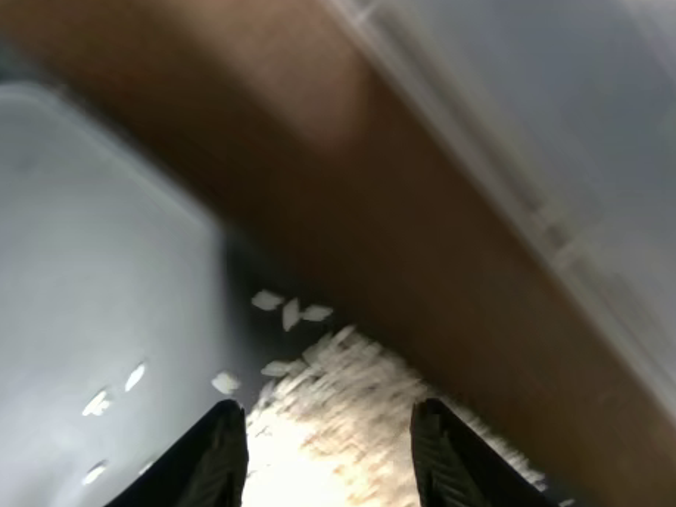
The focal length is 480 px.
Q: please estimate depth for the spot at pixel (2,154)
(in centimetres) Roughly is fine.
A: 11
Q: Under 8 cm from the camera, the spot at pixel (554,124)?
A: no
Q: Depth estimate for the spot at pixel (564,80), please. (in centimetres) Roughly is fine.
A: 12
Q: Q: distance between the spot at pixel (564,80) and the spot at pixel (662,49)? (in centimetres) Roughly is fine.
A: 3
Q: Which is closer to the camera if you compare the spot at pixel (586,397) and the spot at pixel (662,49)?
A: spot at pixel (662,49)
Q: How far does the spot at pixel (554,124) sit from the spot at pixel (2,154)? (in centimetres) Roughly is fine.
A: 14
